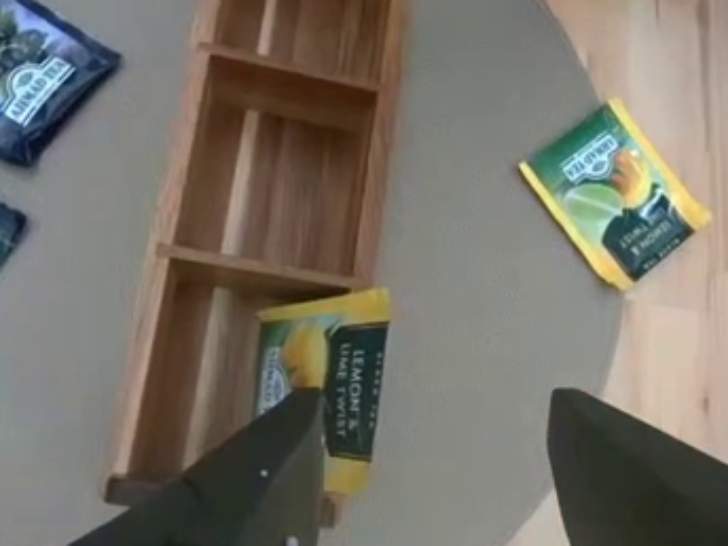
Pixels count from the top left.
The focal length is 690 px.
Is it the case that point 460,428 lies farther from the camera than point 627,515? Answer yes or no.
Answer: Yes
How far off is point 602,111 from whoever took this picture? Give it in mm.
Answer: About 331mm
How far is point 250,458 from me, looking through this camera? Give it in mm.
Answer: About 78mm
